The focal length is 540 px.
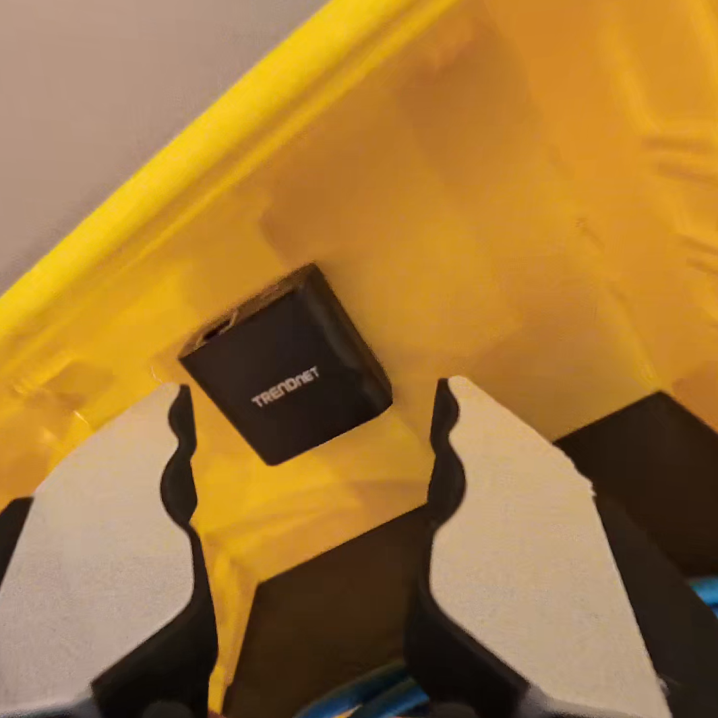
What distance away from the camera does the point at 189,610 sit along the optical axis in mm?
65

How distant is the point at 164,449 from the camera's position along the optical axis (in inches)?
3.77

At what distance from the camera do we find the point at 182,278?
18.1 cm

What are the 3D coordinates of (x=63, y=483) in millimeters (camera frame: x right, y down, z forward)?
(-50, 21, 86)

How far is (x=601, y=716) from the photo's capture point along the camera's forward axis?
57 millimetres

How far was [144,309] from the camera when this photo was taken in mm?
185

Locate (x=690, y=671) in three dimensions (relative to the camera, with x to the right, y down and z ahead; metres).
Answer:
(0.039, 0.037, 0.063)

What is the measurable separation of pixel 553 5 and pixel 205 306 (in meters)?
0.122

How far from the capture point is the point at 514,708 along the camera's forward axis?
2.34 inches

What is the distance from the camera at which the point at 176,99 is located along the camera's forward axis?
16.4 cm

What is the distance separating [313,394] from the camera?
0.574 feet

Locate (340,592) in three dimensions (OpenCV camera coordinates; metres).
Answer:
(-0.008, 0.093, 0.203)

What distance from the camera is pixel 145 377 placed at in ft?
0.644
